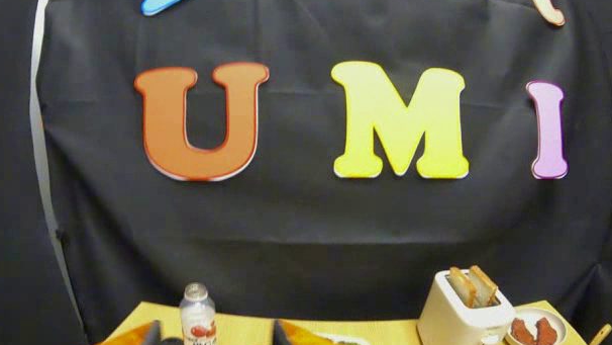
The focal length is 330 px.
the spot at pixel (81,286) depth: 28.0 in
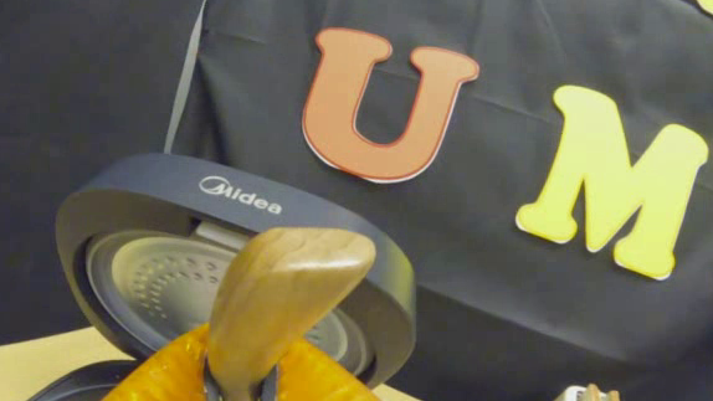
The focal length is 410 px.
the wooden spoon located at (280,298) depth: 3.6 in
